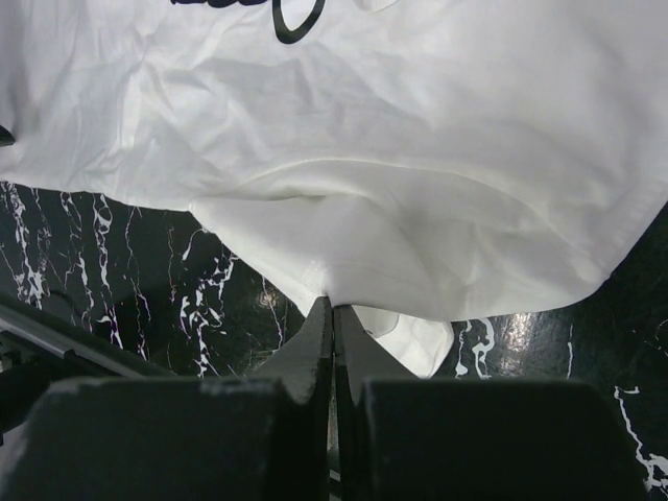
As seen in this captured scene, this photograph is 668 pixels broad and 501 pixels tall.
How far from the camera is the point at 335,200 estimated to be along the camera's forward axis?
22.8 centimetres

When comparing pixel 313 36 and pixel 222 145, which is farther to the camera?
pixel 222 145

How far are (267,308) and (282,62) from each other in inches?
6.70

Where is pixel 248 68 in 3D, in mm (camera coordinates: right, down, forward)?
(-58, -121, 264)

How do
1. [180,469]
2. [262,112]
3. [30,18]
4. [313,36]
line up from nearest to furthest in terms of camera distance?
[180,469] < [313,36] < [262,112] < [30,18]

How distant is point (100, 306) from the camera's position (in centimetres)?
40.9

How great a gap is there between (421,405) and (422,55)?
8.64 inches

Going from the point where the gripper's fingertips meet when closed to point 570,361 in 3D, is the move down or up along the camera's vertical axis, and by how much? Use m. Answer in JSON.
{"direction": "down", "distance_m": 0.038}

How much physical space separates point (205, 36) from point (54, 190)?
0.784 ft

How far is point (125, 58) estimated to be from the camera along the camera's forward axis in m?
0.309

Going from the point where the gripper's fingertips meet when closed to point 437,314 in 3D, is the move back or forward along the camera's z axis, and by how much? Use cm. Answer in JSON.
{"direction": "forward", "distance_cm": 5.4}

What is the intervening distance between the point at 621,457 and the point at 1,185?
0.570 meters

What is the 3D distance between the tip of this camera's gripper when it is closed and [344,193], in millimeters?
99

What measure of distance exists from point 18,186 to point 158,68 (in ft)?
0.825

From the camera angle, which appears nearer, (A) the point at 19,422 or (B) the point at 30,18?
(B) the point at 30,18

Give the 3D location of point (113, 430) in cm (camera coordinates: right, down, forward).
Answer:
(-1.8, 1.4, 3.2)

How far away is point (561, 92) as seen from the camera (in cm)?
19.1

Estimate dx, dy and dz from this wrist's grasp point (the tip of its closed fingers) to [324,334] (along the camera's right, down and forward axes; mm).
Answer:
(-2, 1, -42)

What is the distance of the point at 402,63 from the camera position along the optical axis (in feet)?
0.722

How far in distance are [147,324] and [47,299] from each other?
16.6 centimetres

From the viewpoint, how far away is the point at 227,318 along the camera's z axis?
13.01 inches

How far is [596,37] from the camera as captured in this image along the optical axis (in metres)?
0.180

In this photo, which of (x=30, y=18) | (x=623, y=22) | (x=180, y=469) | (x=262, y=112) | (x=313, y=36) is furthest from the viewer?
(x=30, y=18)

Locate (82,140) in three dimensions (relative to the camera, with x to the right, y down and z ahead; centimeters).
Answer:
(-22.3, -10.0, 35.4)

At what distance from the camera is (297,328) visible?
299 mm

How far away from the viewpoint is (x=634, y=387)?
0.208 m

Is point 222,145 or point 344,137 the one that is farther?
point 222,145
